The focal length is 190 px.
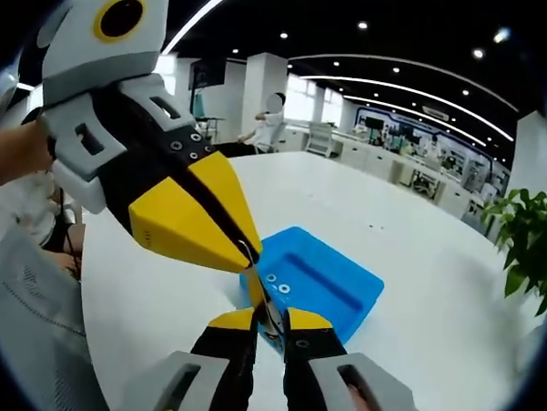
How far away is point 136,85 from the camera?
7.6 centimetres

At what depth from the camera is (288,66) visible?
3.831 m

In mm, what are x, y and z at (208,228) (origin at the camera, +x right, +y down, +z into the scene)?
(-23, 8, 65)

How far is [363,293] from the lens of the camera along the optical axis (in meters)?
0.222

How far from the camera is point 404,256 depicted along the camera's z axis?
341 mm

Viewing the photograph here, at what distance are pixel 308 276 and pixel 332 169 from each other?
70.1 cm

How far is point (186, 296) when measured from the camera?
0.216 meters

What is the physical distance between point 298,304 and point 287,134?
316.1cm

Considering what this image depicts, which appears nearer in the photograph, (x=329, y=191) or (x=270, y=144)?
(x=329, y=191)

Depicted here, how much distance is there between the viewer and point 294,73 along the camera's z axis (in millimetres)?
4205

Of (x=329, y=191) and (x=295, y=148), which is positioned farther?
(x=295, y=148)

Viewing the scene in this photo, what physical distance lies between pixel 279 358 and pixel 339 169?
884mm

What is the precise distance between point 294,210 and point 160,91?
40.8cm

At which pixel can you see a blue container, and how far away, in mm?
(330, 284), 258 mm

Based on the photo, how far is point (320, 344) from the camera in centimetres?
6.0

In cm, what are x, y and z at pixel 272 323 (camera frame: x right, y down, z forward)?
(0.0, 6.1, 8.6)

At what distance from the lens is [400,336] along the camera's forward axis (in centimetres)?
17.7

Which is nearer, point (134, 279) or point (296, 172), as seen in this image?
point (134, 279)
